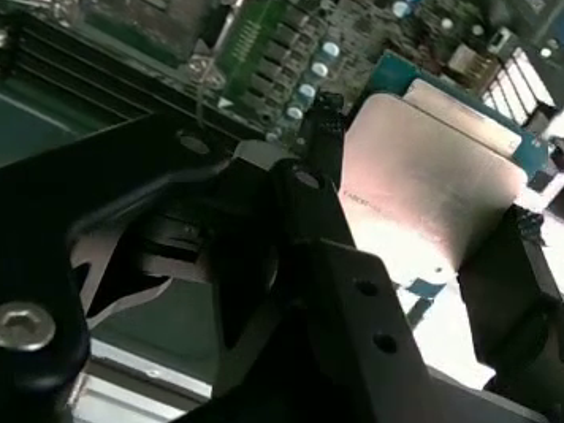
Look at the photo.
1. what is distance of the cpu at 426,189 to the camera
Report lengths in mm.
143 mm.
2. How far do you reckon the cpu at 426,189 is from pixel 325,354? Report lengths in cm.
7.5 cm.
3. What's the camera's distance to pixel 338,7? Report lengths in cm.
32.0 cm.
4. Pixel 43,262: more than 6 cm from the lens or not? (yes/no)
Yes.
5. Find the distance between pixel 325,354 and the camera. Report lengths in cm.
7.7 cm.
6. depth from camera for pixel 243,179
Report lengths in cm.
11.4 cm.
